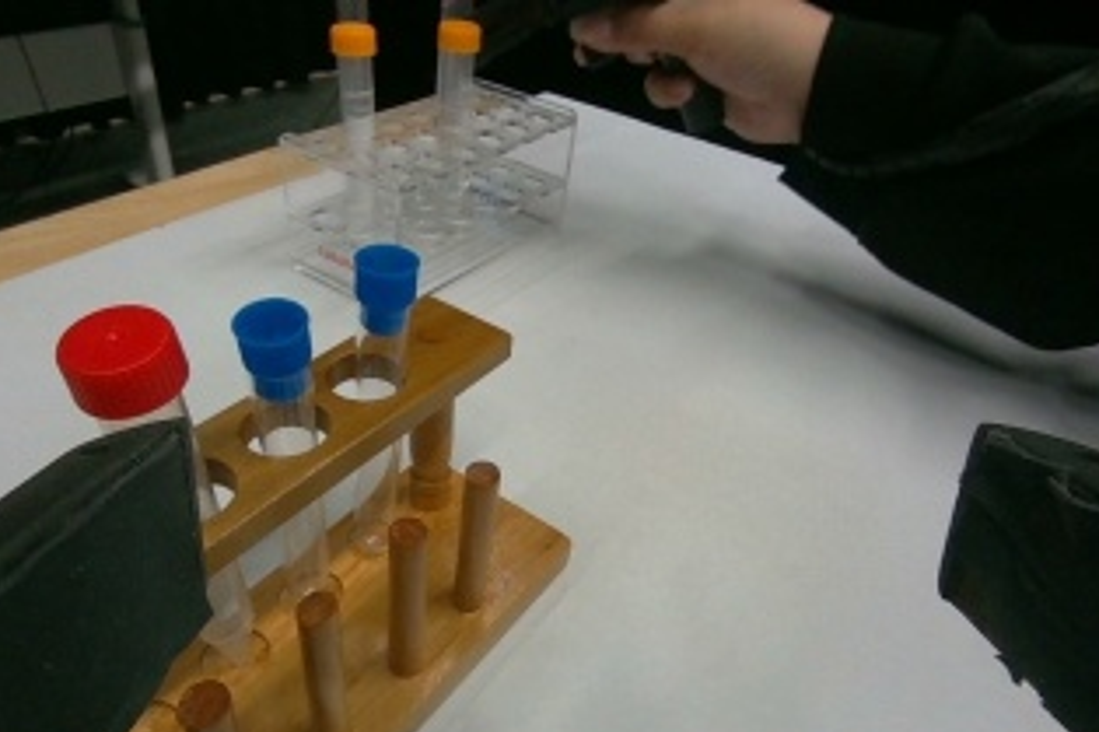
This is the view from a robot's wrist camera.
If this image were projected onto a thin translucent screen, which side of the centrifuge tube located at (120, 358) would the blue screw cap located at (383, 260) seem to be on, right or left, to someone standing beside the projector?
right
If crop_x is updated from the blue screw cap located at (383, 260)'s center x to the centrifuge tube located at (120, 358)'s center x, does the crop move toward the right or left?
left
